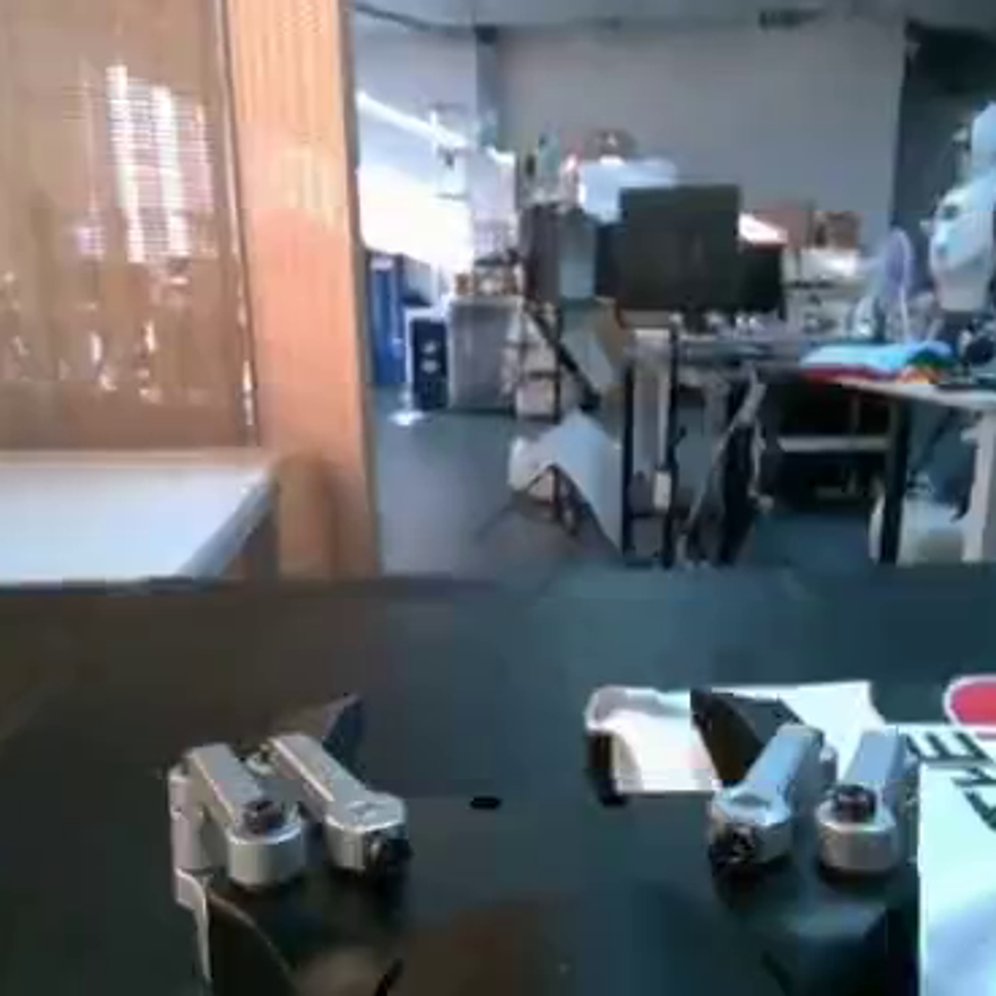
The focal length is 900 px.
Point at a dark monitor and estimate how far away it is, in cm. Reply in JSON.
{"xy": [677, 258], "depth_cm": 239.7}
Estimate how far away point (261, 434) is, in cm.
148.1
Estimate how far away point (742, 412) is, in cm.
238.0
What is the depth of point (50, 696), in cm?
52.3
